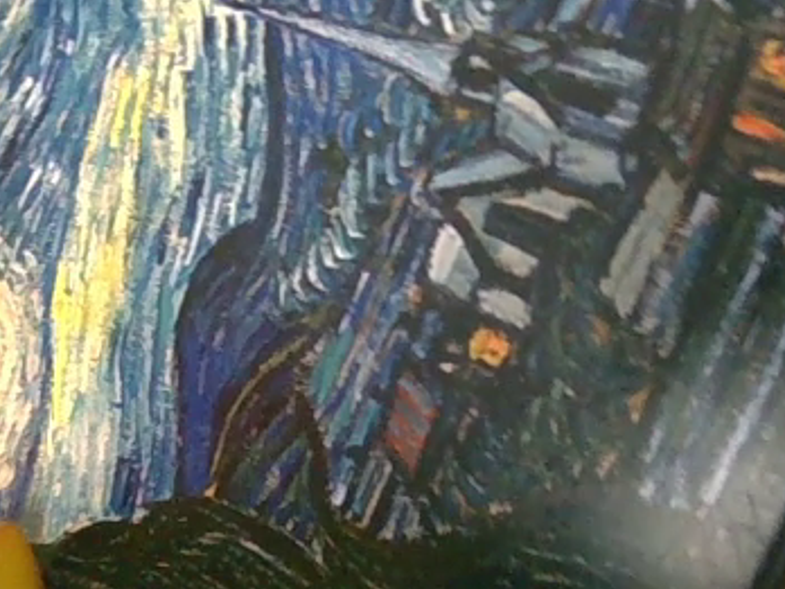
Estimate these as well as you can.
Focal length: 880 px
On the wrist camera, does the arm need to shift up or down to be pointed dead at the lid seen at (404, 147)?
In the wrist camera frame, the gripper points at the lid seen at (404, 147) by going up.
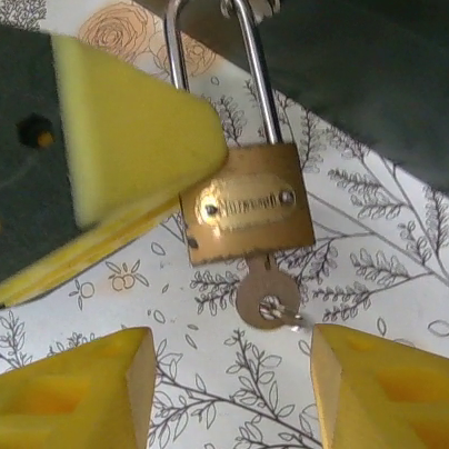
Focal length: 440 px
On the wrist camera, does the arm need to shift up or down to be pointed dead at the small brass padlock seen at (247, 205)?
In the wrist camera frame, the gripper points at the small brass padlock seen at (247, 205) by going up.
